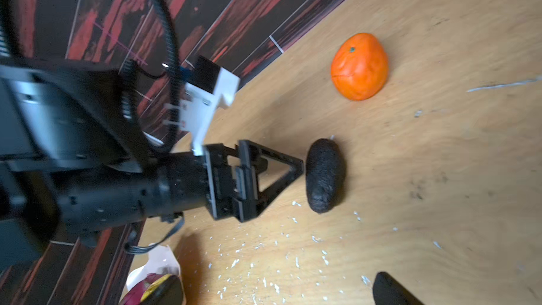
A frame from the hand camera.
the boards at column 263, row 272 distance along gripper axis:
14.2 cm.
left/right shift for the boards at column 263, row 272:
Left by 1.9 cm.
